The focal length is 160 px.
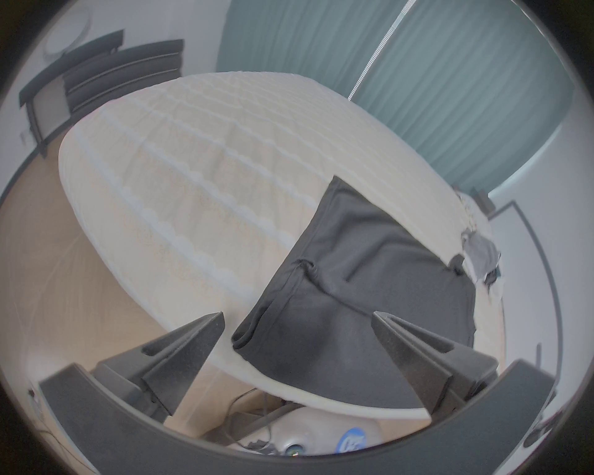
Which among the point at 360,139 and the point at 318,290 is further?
the point at 360,139

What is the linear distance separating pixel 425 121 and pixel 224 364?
6.094ft

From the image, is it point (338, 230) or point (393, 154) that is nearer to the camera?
point (338, 230)

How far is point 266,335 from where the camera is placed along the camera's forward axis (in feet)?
0.444

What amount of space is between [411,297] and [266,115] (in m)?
0.483

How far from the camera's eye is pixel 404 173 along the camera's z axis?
19.59 inches

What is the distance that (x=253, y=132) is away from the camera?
270 mm

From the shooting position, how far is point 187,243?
5.71 inches

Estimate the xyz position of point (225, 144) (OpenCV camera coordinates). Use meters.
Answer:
(-0.116, -0.152, 0.227)

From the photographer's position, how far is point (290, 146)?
0.943 feet

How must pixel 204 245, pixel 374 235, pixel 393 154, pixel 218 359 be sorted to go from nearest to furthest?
pixel 218 359, pixel 204 245, pixel 374 235, pixel 393 154

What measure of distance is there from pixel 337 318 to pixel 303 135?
0.365m

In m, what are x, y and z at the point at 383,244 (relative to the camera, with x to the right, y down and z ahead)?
(0.144, 0.010, 0.246)

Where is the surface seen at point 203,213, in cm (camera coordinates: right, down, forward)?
(-10.6, -2.7, 16.6)

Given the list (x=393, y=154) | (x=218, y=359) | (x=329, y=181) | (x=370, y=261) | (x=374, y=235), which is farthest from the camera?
(x=393, y=154)

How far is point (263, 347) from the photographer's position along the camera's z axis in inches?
5.12

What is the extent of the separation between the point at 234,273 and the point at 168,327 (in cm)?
8.0

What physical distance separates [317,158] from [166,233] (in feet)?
0.942

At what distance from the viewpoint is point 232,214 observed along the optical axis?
0.180m

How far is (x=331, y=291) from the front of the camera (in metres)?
0.176

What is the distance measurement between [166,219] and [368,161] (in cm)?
46.5

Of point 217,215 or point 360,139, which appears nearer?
point 217,215

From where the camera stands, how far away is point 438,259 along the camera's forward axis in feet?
1.021
